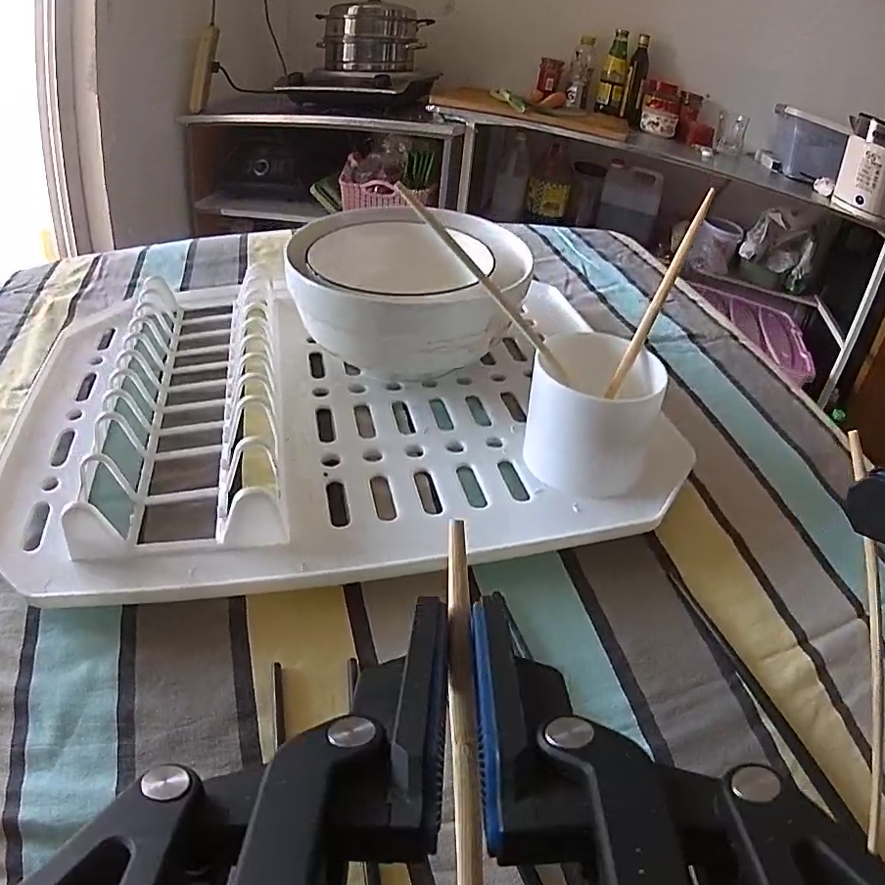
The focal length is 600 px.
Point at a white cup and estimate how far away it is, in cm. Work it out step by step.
Pixel: (587, 446)
Endpoints: (528, 402), (654, 427)
Apparent size = sqrt((654 - 528)^2 + (427 - 402)^2) = 128 px
Real size: about 6.3 cm
Distance from the camera = focal length * real size / apparent size = 600 * 6.3 / 128 = 29.5 cm
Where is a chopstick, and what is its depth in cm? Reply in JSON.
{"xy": [658, 301], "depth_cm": 30.5}
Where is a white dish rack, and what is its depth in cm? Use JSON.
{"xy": [185, 450], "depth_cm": 30.5}
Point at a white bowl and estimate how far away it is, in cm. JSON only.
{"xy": [381, 296], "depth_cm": 31.2}
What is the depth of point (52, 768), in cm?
17.1
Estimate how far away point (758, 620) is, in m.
0.269
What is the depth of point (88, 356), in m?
0.363
